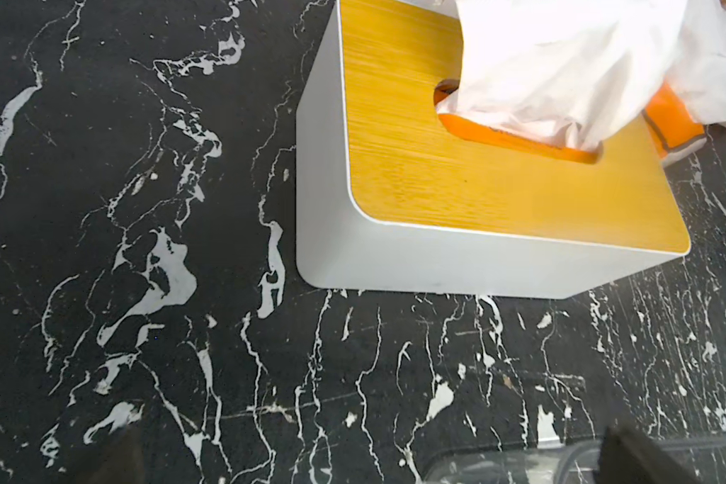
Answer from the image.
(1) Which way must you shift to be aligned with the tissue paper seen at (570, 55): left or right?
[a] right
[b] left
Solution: a
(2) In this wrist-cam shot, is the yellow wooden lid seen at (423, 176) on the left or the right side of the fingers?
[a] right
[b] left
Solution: a
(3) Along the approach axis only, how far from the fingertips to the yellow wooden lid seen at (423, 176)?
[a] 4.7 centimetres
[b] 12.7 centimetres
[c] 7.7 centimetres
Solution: b
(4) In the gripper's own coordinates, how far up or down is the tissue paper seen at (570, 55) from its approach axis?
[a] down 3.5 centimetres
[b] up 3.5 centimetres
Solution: b
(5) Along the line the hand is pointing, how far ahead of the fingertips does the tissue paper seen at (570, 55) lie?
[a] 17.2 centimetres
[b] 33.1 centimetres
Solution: a
